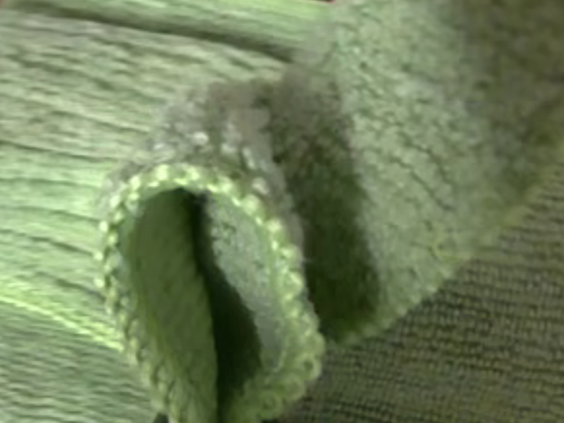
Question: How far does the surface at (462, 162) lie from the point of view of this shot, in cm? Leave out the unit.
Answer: 7.7

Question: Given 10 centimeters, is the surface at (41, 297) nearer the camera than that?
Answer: No.

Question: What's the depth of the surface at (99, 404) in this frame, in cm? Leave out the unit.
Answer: 12.6

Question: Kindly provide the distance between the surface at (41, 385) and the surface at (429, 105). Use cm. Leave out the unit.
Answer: 9.6

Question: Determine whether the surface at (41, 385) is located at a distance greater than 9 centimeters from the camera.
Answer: Yes.

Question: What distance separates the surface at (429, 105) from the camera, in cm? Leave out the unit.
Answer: 7.7

